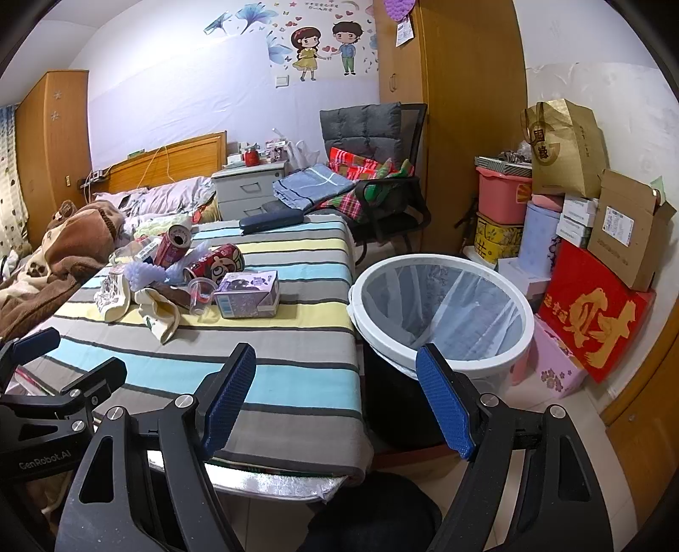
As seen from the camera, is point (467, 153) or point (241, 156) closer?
point (467, 153)

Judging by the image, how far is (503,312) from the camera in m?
0.311

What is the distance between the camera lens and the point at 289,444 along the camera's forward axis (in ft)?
0.526

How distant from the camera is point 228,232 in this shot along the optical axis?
556 mm

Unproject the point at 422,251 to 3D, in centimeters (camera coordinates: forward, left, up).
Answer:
(111.4, -39.8, 13.2)

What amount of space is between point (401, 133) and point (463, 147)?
31.3 cm

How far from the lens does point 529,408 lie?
58.6cm

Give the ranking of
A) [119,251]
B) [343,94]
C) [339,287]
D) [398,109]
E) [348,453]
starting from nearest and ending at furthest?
[348,453], [339,287], [119,251], [398,109], [343,94]

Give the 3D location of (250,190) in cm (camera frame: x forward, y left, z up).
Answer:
(124.0, 42.1, 46.6)

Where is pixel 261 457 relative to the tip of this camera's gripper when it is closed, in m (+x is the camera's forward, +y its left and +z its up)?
(0.020, 0.052, -0.089)

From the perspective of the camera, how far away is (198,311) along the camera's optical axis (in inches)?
11.70

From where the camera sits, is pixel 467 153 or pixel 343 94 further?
pixel 343 94

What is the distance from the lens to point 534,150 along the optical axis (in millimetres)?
588

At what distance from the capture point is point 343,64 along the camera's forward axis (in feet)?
4.168

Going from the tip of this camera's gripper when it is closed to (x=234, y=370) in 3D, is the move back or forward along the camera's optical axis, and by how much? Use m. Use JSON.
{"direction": "back", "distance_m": 0.039}

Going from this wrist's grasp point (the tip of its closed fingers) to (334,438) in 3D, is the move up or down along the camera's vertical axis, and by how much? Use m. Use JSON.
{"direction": "down", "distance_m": 0.077}

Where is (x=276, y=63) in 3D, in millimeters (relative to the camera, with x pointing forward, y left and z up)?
(1239, 369, 1430)

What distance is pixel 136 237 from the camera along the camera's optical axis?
1.609ft

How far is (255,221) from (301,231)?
0.351ft

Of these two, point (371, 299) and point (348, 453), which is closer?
point (348, 453)

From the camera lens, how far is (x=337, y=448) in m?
0.157

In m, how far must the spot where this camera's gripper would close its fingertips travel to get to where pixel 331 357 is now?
0.113

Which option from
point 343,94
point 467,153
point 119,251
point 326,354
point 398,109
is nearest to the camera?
point 326,354

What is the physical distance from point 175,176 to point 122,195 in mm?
460

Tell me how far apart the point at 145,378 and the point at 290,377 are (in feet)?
0.511

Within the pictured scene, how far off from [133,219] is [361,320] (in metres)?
1.009

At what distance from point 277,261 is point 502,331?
361mm
